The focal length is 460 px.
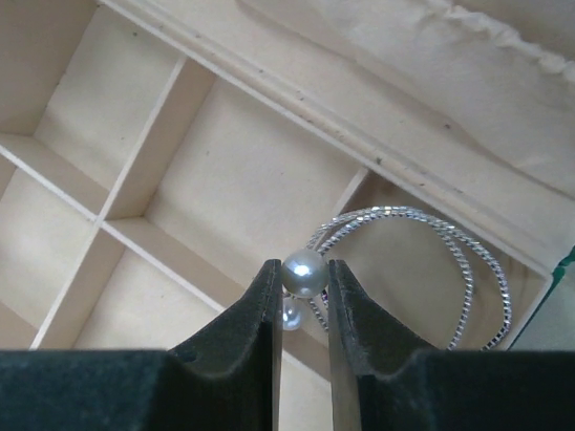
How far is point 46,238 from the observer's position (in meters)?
0.236

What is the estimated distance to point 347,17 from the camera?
115mm

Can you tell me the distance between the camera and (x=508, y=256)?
147 millimetres

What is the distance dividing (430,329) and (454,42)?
13.3cm

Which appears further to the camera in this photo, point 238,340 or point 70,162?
point 70,162

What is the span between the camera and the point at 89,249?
19.7 cm

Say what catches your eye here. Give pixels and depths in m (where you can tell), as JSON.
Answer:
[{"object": "pearl bead", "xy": [304, 273], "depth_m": 0.137}, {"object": "thin silver hoop", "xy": [466, 265]}]

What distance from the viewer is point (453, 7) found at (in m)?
0.094

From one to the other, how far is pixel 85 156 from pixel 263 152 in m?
0.090

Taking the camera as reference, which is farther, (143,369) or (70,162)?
(70,162)

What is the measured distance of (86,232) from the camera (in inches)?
9.06

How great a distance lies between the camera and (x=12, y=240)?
0.240 m

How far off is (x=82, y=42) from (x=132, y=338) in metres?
0.146

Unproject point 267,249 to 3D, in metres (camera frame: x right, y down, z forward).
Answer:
(-0.009, 0.015, 0.211)

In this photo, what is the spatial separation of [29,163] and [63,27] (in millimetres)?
64

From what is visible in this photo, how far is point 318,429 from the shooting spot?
212 millimetres

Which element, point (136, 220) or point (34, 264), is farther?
point (34, 264)

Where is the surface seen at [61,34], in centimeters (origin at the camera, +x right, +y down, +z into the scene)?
(-10.3, -8.3, 21.3)
